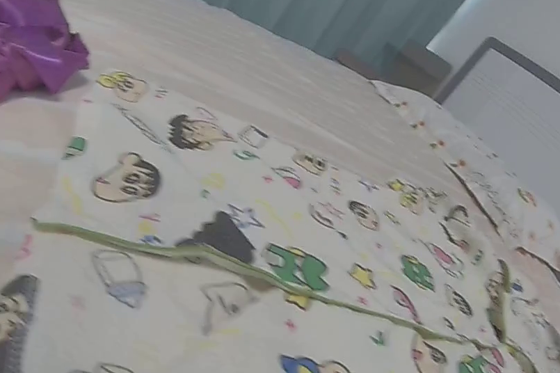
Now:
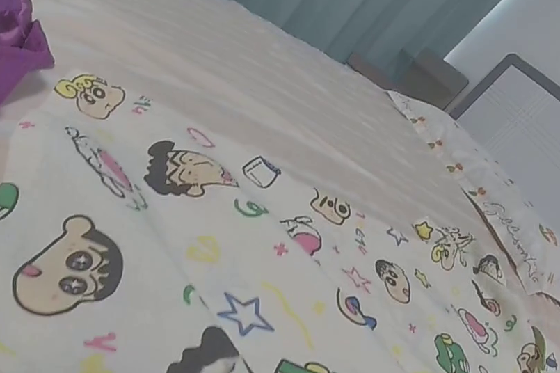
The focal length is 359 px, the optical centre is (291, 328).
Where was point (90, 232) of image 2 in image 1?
[138, 162]
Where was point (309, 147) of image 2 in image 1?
[294, 123]
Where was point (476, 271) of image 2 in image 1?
[447, 218]
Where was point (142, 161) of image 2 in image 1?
[166, 129]
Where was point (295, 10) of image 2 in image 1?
[285, 9]
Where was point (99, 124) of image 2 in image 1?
[132, 105]
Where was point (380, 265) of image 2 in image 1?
[353, 204]
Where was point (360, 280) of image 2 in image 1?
[334, 211]
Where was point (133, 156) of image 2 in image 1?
[159, 126]
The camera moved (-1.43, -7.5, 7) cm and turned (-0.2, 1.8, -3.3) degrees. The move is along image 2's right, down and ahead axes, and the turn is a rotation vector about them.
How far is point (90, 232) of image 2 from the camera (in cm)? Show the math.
Match in image 1: (138, 162)
Lens distortion: too large to triangulate
Depth ≈ 14.0 cm
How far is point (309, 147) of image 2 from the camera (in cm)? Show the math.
Match in image 1: (294, 123)
Lens distortion: too large to triangulate
Depth ≈ 36.2 cm
